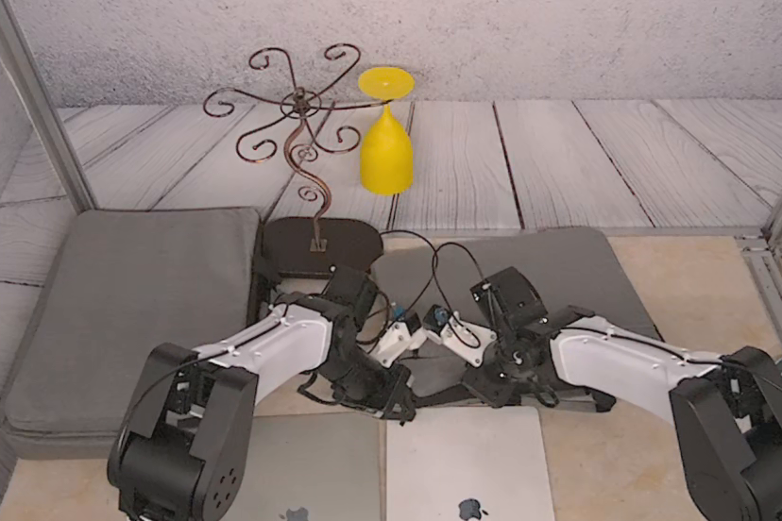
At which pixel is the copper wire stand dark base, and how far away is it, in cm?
(319, 244), 119.2 cm
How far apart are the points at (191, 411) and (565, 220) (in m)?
0.83
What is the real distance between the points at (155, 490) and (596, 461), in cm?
61.3
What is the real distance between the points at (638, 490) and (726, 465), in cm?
41.4
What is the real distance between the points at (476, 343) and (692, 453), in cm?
36.7
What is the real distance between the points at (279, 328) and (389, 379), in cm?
23.4
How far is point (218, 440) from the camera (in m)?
0.55
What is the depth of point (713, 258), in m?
1.21
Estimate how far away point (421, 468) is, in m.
0.94
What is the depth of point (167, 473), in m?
0.55
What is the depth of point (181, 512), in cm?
55.3
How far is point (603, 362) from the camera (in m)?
0.67
